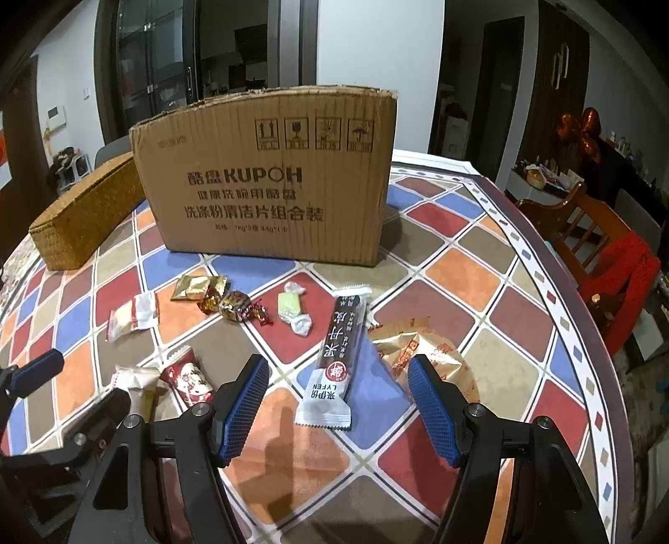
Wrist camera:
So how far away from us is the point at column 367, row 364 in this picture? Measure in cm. 17.2 centimetres.
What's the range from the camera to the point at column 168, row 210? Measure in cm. 20.5 centimetres.
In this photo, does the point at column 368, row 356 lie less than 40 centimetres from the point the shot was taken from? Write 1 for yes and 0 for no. 1
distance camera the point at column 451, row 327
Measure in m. 0.194 metres.
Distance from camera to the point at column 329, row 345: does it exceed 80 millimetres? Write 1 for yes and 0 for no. 1
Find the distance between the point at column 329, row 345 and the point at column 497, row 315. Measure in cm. 15.6 centimetres.
